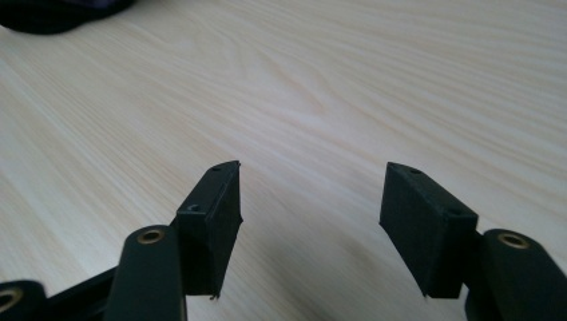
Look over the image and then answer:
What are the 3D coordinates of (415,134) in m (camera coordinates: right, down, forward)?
(0.069, -0.014, 0.150)

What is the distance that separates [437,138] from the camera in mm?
148

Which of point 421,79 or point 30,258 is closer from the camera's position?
point 30,258

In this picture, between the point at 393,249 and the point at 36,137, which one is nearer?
the point at 393,249

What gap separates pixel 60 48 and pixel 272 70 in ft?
0.523

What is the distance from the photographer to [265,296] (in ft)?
0.367

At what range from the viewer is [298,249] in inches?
4.77

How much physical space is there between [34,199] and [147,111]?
7.1cm

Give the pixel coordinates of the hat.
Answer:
[52, 14]

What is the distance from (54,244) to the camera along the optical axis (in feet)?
0.422

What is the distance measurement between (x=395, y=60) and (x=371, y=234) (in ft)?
0.381

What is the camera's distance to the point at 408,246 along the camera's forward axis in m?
0.083

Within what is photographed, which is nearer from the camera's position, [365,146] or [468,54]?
[365,146]

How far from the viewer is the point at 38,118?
0.566ft

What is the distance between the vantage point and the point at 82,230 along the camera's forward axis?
13.1 cm

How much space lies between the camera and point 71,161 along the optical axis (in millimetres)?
154

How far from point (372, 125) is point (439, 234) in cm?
9.4

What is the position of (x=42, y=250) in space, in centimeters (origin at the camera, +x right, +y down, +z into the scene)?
(-10.6, 3.9, 12.7)
